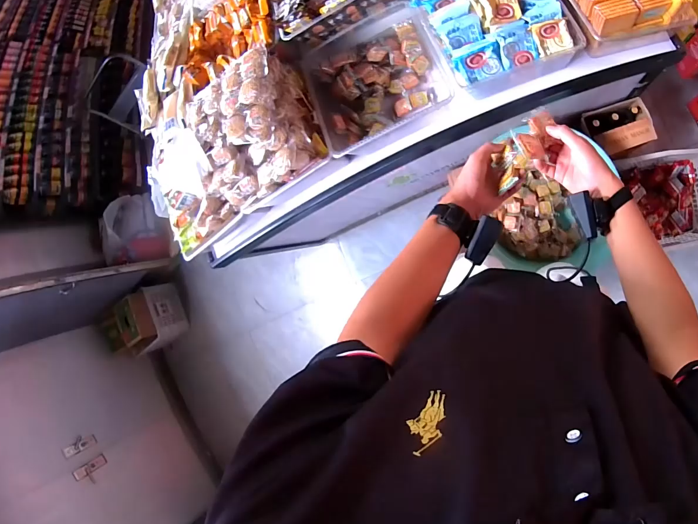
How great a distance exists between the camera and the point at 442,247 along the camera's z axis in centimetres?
45.2

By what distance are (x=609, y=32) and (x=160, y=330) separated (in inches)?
116.86

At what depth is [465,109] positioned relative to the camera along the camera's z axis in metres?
0.74

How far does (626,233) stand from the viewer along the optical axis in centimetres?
38.1

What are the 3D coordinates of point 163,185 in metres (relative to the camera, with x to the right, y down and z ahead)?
(-0.627, -0.236, 1.058)

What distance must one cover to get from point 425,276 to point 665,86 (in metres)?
1.71

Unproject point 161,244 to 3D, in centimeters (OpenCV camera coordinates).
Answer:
(-143.7, -12.6, 245.6)

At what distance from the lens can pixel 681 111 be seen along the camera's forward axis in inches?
39.69

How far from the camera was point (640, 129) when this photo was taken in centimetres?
84.1

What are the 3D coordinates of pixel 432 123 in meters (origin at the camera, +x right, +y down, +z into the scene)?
(0.179, -0.320, 0.773)

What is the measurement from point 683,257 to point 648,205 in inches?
14.01

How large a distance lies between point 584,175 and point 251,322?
196.9 cm

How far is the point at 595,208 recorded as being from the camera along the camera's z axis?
15.72 inches

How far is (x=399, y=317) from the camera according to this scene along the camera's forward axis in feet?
1.33

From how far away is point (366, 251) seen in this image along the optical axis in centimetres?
163.4

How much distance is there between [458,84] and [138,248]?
90.78 inches

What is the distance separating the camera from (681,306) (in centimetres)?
30.9
